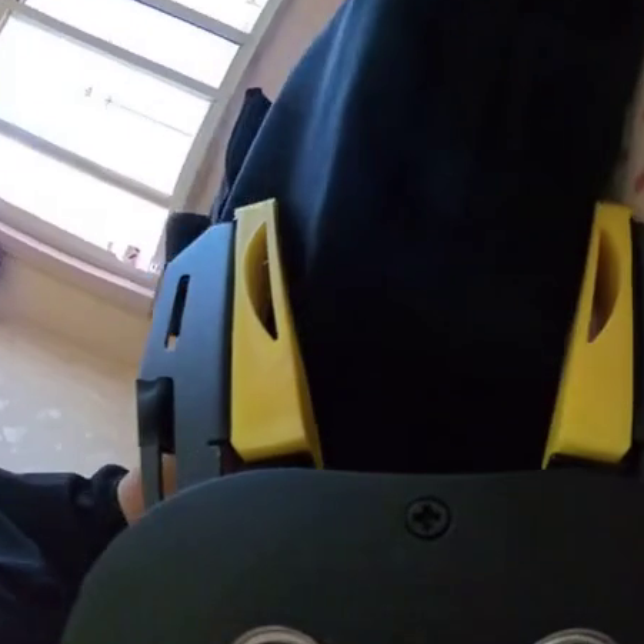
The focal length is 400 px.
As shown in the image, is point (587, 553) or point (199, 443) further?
point (199, 443)

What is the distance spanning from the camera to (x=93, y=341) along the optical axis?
157.0 centimetres

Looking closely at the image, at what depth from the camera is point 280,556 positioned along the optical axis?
0.175 feet

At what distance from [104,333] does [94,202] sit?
0.53 meters

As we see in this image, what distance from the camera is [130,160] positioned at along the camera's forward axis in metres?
1.52

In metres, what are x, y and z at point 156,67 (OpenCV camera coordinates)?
(-0.753, -0.972, 1.396)

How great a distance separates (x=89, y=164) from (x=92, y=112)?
22.5 cm

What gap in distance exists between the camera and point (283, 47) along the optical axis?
131.4 centimetres

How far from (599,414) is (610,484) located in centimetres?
1.7

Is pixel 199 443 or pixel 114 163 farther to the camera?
pixel 114 163

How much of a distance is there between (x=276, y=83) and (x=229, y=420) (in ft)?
5.18

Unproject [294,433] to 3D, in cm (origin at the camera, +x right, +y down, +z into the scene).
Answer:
(-0.5, 2.0, 7.2)

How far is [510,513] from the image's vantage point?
4.9 cm

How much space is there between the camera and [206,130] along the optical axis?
1.44 m

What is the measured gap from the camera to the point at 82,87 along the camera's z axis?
1402 millimetres

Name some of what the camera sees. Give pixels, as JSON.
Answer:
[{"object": "window", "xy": [100, 39]}, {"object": "black pants", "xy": [469, 83]}]

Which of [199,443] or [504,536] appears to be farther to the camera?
[199,443]

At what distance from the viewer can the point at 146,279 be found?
1.53m
